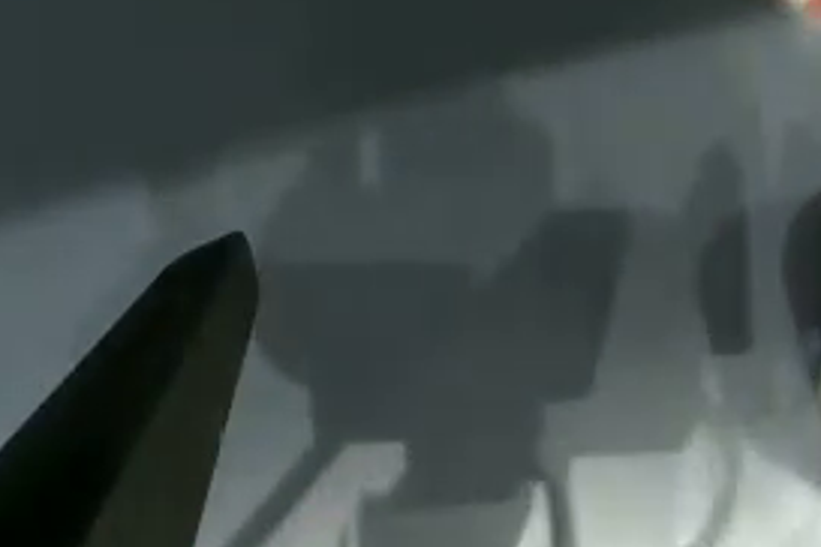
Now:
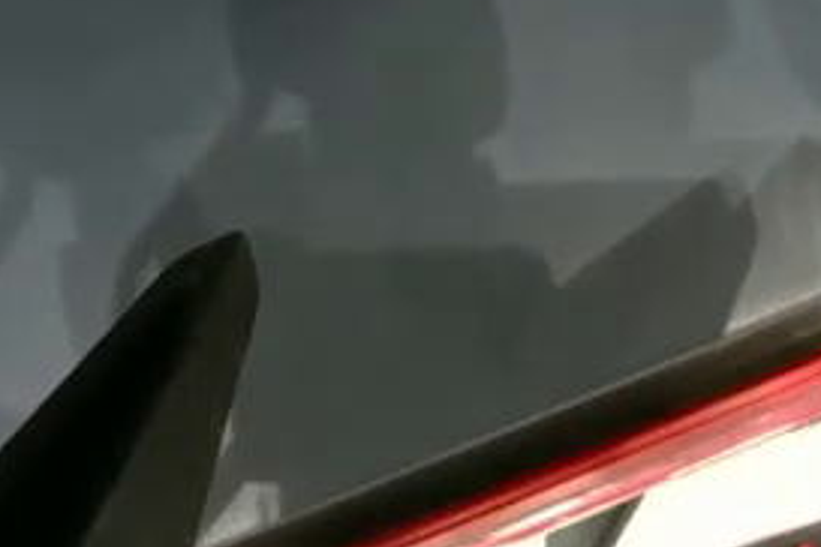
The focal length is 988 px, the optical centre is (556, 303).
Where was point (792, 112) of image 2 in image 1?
[727, 449]
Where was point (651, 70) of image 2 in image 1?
[618, 412]
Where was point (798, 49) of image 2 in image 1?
[735, 400]
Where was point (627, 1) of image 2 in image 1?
[604, 358]
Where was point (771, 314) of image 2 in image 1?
out of view
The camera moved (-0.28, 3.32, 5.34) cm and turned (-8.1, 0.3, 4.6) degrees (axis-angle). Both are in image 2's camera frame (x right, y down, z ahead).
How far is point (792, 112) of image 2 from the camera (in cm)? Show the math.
Same point in image 1: (727, 449)
Lens distortion: small
Without the rotation = (727, 449) rotated by (8.1, -0.3, -4.6) degrees = (725, 295)
Disparity in y = 295 − 112 = 183 px
Pixels from centre = 295 − 303 = -8 px
Depth = (focal length × move down − pixels from centre × move ahead) / disparity = (988 × 3.32 − (-8) × 5.34) / 183 = (3280.16 − (-42.72)) / 183 = 3322.88 / 183 = 18.2 cm
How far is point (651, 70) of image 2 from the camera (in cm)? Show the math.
Same point in image 1: (618, 412)
Lens distortion: small
Without the rotation = (618, 412) rotated by (8.1, -0.3, -4.6) degrees = (615, 267)
Disparity in y = 267 − 70 = 197 px
Pixels from centre = 267 − 303 = -36 px
Depth = (focal length × move down − pixels from centre × move ahead) / disparity = (988 × 3.32 − (-36) × 5.34) / 197 = (3280.16 − (-192.24)) / 197 = 3472.4 / 197 = 17.6 cm
